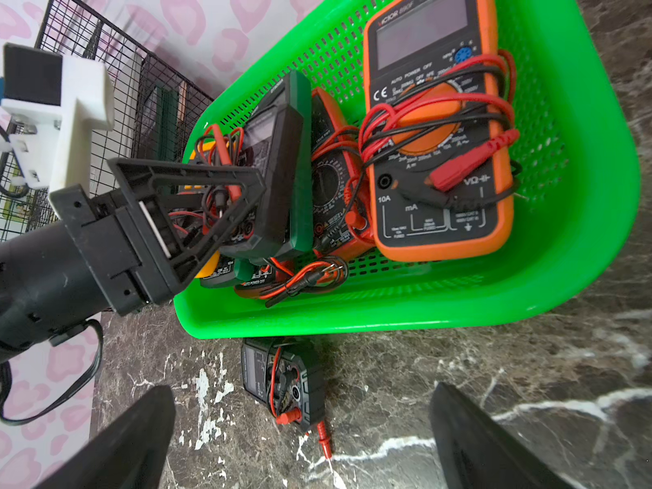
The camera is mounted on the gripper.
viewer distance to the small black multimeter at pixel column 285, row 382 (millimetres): 243
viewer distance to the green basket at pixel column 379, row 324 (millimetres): 172
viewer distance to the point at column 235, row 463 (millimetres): 340
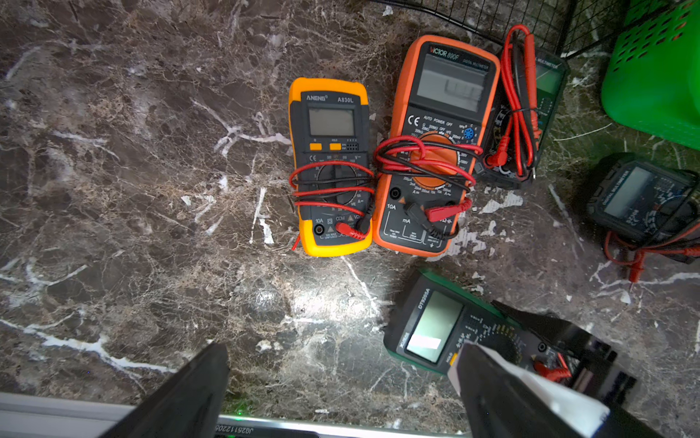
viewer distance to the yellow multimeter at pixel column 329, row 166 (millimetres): 207
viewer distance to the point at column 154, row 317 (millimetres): 254
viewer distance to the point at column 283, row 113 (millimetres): 241
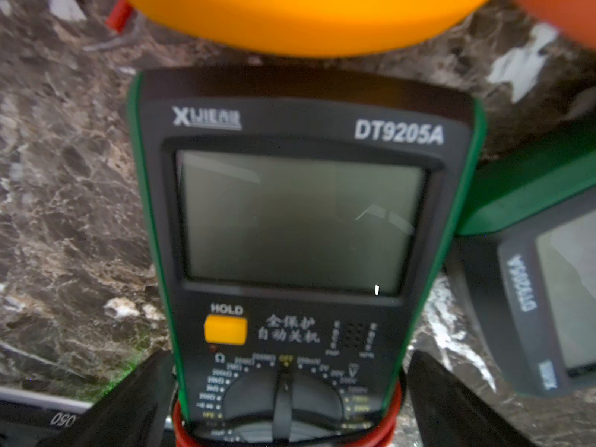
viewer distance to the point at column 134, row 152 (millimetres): 60
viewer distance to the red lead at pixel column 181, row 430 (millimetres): 94
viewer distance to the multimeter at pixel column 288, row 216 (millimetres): 64
